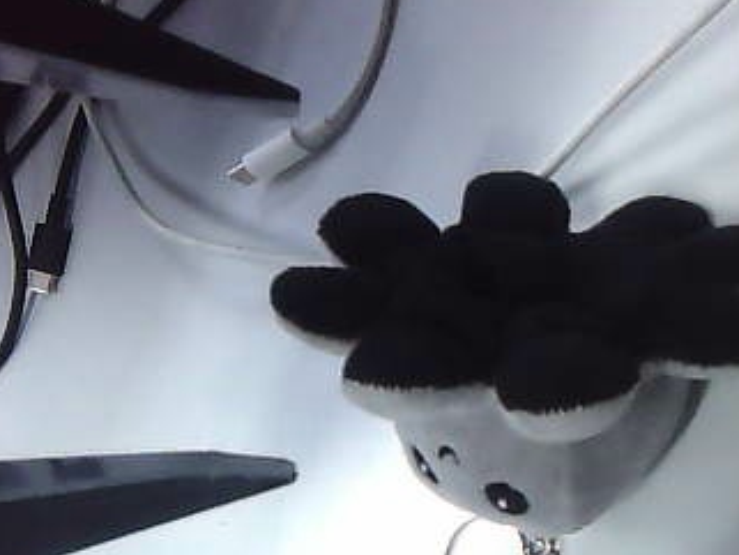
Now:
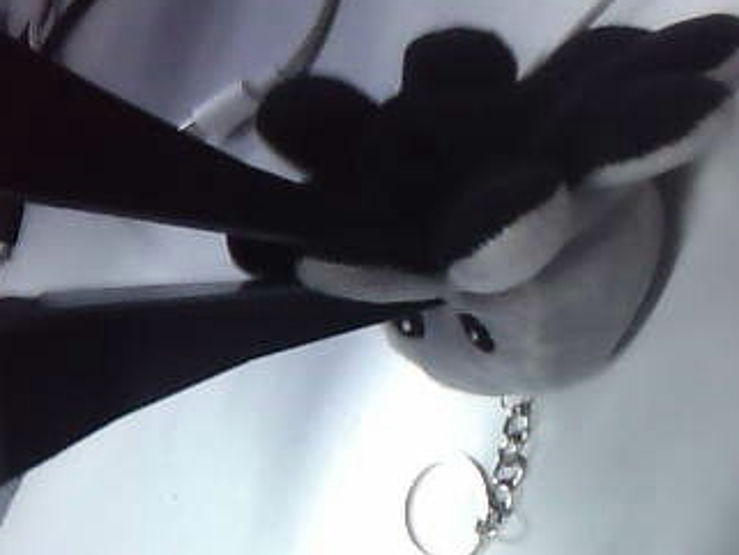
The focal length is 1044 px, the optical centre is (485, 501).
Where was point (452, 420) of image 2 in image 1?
hidden
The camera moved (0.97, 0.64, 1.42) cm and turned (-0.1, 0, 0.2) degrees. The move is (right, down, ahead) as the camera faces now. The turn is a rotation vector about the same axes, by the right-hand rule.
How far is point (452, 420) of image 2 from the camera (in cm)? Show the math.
In image 1: hidden, so can't triangulate
Depth by eye ~ 23.3 cm
